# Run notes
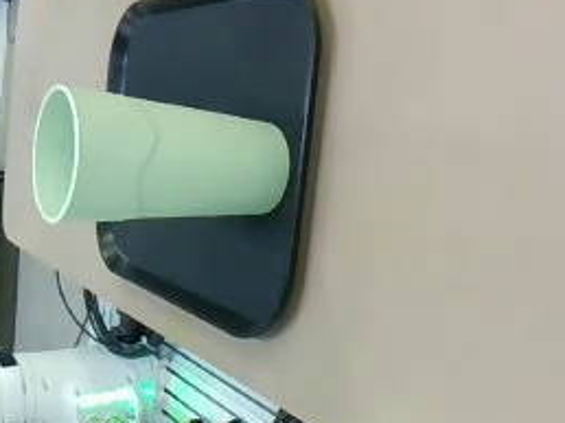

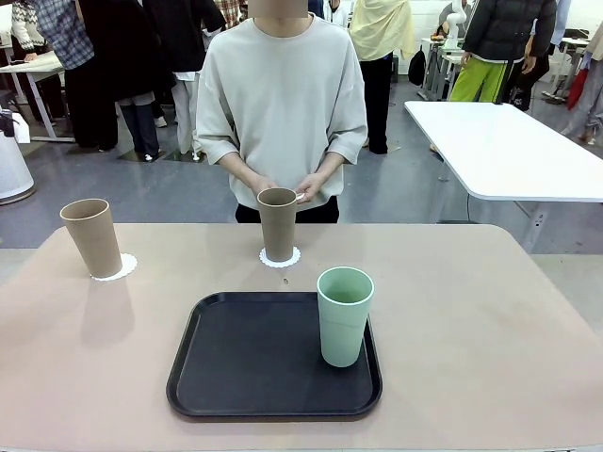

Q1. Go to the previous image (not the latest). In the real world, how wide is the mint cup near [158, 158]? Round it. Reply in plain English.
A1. Probably around 0.07 m.

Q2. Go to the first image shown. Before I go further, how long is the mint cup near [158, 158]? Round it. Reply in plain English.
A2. It measures roughly 0.17 m.

